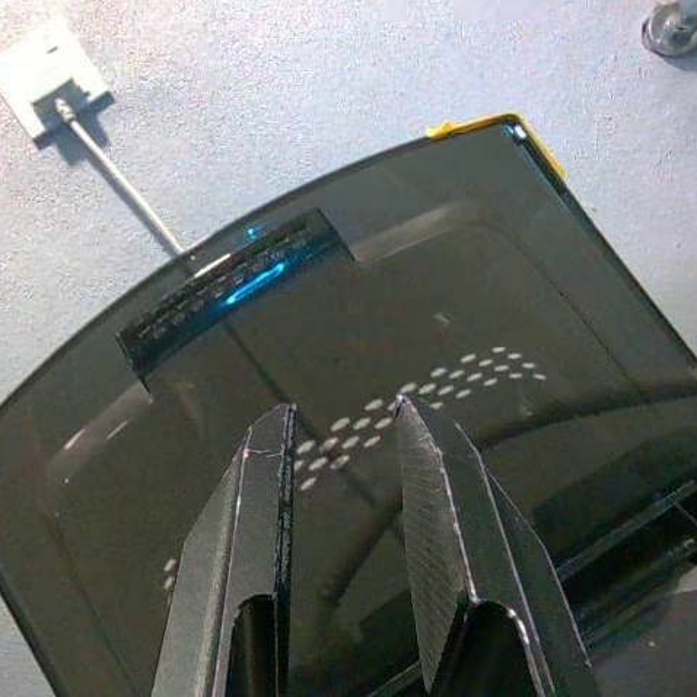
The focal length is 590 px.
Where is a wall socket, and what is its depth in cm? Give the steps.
Pixel: (48, 67)
Edges: (7, 103), (84, 54)
Apparent size = √((84 − 7)² + (103 − 54)²) = 91 px
Real size ≈ 9.4 cm
Distance from the camera = focal length × real size / apparent size = 590 × 9.4 / 91 = 60.9 cm
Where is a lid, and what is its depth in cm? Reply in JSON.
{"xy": [413, 317], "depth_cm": 36.8}
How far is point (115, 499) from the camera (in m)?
0.355
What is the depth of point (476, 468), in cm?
8.8
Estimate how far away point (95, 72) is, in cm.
60.5
